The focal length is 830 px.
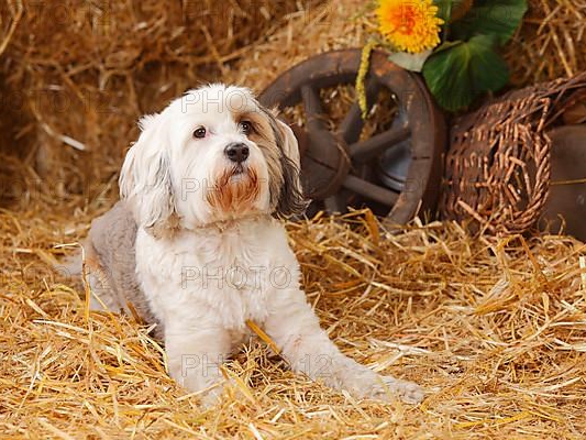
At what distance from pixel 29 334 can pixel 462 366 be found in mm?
1480

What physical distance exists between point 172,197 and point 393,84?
1.51m

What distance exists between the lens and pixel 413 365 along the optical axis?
267 centimetres

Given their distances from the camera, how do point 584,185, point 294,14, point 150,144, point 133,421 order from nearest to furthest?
point 133,421, point 150,144, point 584,185, point 294,14

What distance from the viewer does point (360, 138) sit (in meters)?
4.05

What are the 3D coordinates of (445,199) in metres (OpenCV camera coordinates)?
(0.69, -0.09, 3.74)

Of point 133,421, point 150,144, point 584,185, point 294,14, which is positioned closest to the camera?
point 133,421

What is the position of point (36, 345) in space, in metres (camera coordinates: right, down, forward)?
(-0.87, 0.43, 2.80)

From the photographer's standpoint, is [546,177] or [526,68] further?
[526,68]

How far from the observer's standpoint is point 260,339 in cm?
278

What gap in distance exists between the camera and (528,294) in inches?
116

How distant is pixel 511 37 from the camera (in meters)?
3.85

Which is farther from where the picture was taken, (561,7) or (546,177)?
(561,7)

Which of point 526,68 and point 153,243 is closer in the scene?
point 153,243

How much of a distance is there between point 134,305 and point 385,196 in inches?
55.6

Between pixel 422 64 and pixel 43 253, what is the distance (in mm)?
1889

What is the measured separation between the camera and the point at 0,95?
482 centimetres

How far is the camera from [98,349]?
106 inches

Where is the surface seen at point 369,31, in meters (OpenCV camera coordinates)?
(0.37, -0.91, 3.97)

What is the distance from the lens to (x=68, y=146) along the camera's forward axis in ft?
16.1

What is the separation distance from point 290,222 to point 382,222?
0.42m

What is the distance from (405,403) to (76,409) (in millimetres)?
933

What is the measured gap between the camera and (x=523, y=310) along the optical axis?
288 centimetres
